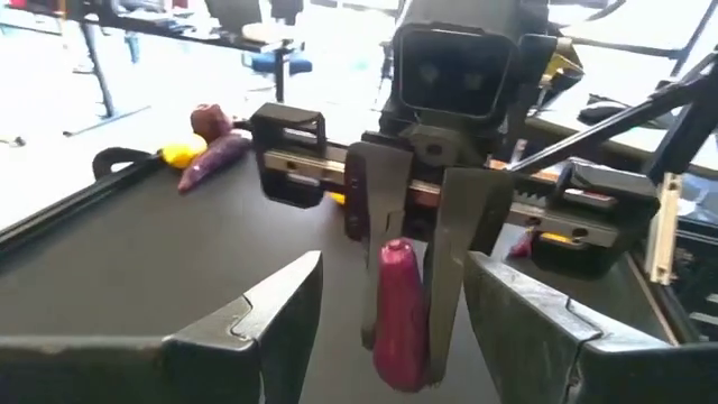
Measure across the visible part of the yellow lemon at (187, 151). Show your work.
Actual size ≈ 6.5 cm
Edges: (165, 161), (206, 144)
Size in the image = sqrt((206 - 165)^2 + (161 - 144)^2) = 44 px
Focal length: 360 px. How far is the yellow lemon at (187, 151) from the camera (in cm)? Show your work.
Distance = focal length * actual size / size in the image = 360 * 6.5 / 44 = 53.2 cm
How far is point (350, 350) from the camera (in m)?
0.339
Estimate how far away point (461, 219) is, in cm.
15.0
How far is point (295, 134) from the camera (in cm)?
18.0
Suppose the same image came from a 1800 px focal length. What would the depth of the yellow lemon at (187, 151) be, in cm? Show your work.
Distance = focal length * actual size / size in the image = 1800 * 6.5 / 44 = 265.9 cm
